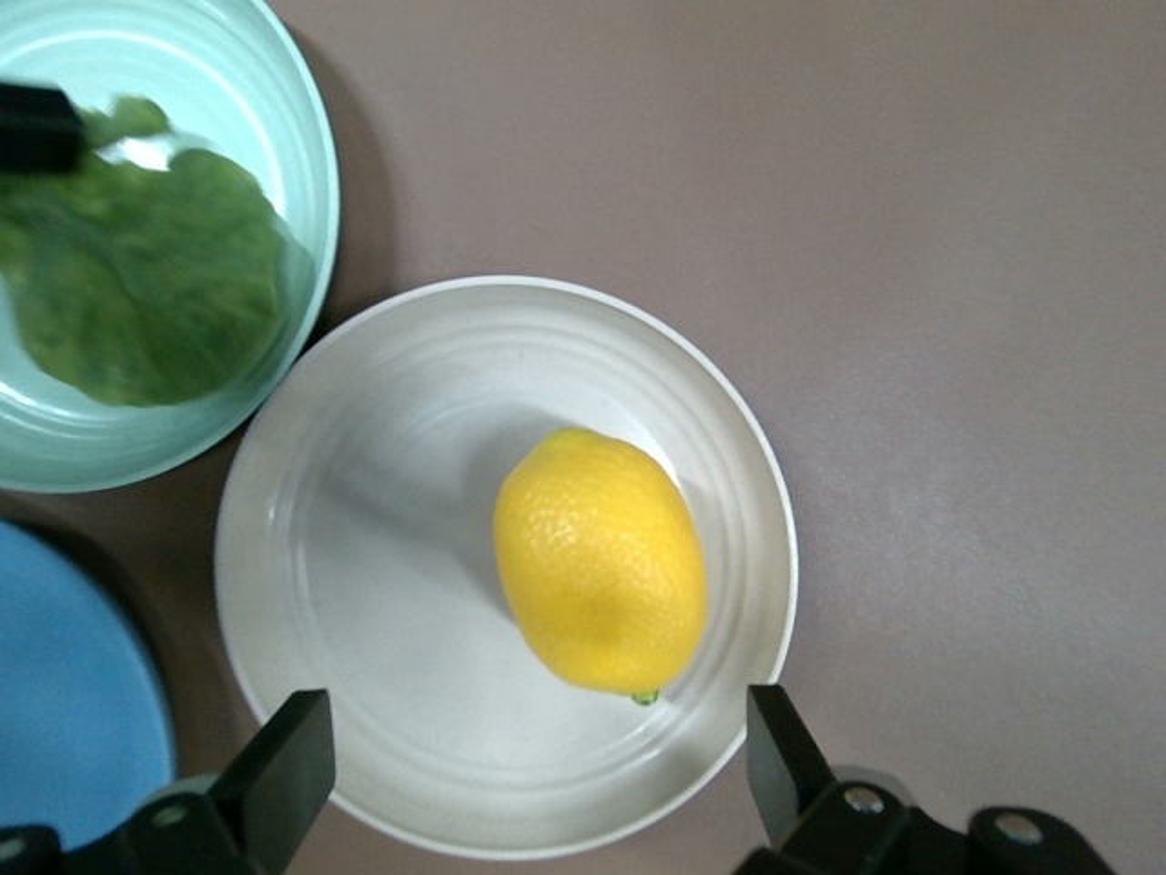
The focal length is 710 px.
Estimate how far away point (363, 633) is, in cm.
25.8
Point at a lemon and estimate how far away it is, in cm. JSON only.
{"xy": [600, 564], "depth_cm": 19.6}
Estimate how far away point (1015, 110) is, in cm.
25.2
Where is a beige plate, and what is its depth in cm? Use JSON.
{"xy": [385, 549], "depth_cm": 25.9}
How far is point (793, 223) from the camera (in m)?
0.256
